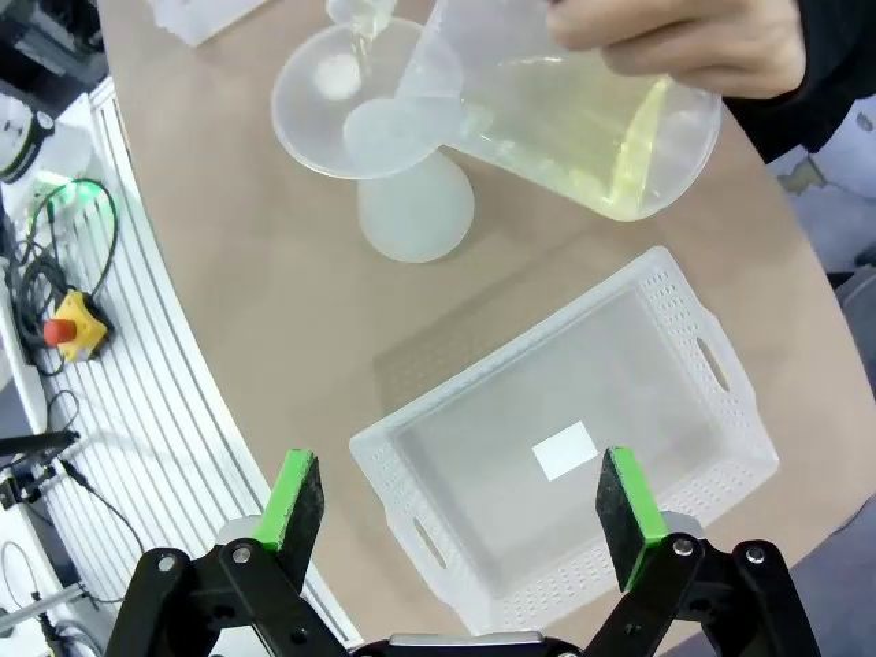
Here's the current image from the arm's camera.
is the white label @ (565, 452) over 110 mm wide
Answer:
No.
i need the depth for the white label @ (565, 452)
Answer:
0.426 m.
